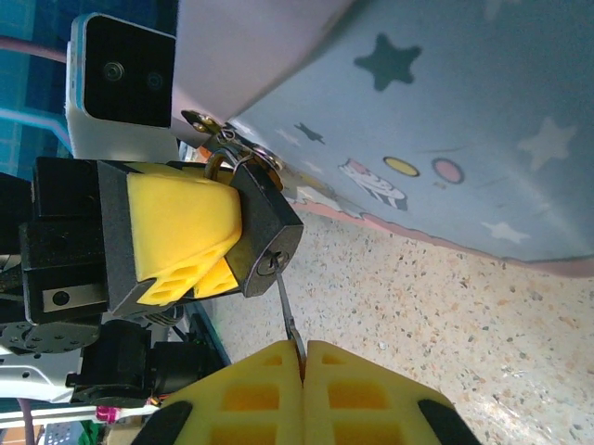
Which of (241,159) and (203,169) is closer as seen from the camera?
(241,159)

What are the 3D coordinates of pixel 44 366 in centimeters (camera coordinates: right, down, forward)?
(-24.9, 13.8, 35.2)

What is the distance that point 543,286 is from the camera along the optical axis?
124 mm

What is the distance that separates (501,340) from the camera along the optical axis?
13.4 centimetres

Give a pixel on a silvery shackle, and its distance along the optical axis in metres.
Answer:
(267, 227), 0.102 metres

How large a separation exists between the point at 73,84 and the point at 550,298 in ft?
0.663

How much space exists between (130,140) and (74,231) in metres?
0.049

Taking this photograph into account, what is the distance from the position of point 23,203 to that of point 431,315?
223mm

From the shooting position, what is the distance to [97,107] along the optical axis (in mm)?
153

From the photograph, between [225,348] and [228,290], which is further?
[225,348]

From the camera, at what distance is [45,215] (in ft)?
0.459

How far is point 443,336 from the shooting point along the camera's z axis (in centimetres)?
15.7

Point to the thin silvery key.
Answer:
(286, 311)

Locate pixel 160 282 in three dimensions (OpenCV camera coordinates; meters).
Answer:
(-0.046, 0.019, 0.120)

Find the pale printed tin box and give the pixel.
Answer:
(445, 111)

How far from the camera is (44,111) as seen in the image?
61.2 cm

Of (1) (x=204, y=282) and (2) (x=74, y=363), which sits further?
(2) (x=74, y=363)

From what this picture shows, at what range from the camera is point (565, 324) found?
116 mm

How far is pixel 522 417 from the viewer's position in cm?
12.4
